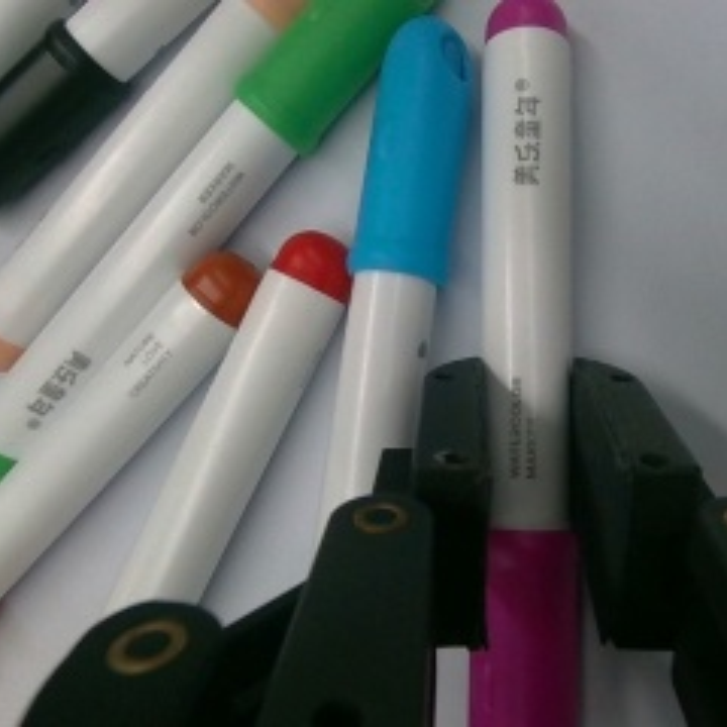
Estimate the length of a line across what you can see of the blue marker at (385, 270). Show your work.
True size ≈ 1.6 cm
Edges: (348, 264), (441, 279)
Size in the image = √((441 − 348)² + (279 − 264)²) = 94 px
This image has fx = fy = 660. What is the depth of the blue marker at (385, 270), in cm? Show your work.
Depth = focal length × true size / size in the image = 660 × 1.6 / 94 = 11.2 cm
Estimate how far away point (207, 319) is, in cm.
12.0
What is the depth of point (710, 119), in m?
0.11
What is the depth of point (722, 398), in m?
0.11
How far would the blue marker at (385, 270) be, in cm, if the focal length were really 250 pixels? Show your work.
Depth = focal length × true size / size in the image = 250 × 1.6 / 94 = 4.3 cm
